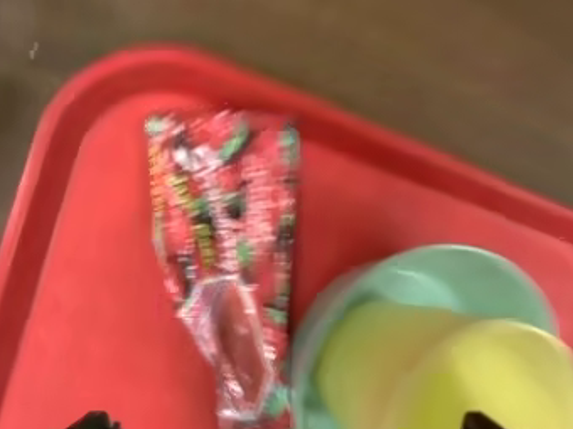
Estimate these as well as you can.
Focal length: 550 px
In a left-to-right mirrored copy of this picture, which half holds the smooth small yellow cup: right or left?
left
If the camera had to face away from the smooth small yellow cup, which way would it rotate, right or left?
left
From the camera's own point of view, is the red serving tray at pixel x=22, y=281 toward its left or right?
left
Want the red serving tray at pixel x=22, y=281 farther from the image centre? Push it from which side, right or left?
right
